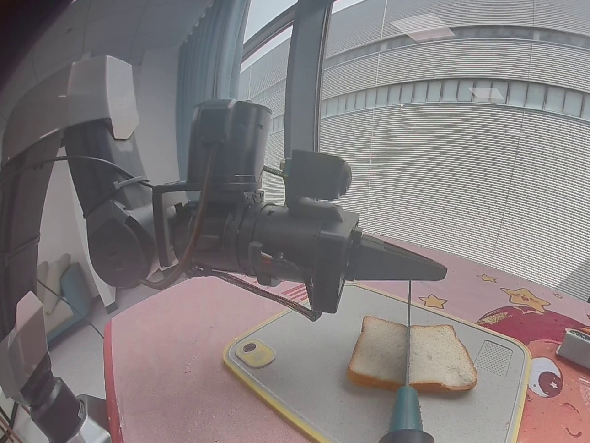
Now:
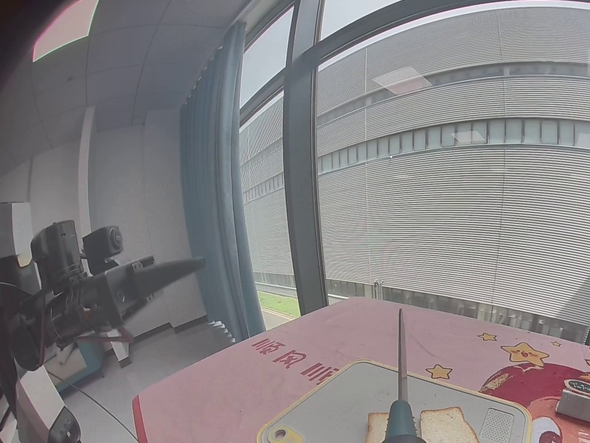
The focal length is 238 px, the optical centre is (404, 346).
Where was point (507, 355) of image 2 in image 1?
[507, 297]
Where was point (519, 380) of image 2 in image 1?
[518, 320]
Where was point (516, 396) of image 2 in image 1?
[515, 333]
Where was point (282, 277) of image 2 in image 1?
hidden
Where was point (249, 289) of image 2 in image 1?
hidden
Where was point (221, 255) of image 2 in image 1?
hidden
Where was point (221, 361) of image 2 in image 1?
[199, 283]
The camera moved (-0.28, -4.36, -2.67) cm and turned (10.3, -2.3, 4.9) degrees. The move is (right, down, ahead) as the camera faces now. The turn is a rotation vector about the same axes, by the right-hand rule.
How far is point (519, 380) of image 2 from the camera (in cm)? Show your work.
Same point in image 1: (518, 320)
Lens distortion: too large to triangulate
Depth by eye ≈ 32.1 cm
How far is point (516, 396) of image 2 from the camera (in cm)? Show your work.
Same point in image 1: (515, 333)
Lens distortion: too large to triangulate
Depth by eye ≈ 29.1 cm
